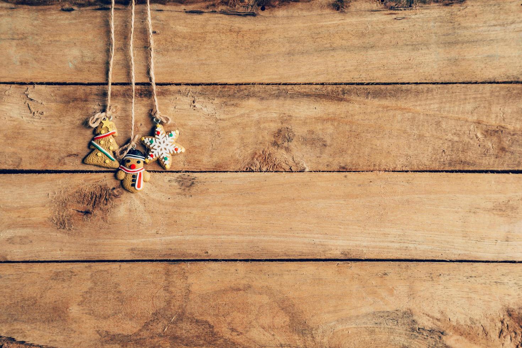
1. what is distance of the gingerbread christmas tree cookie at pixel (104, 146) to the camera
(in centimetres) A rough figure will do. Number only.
33
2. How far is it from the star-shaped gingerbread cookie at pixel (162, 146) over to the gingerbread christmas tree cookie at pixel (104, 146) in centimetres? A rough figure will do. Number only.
5
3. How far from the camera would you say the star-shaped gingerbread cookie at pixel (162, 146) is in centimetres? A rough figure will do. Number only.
33
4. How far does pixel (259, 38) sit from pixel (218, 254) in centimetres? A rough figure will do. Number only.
20
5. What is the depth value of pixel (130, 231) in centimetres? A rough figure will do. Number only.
34
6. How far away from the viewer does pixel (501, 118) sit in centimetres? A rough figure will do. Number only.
34
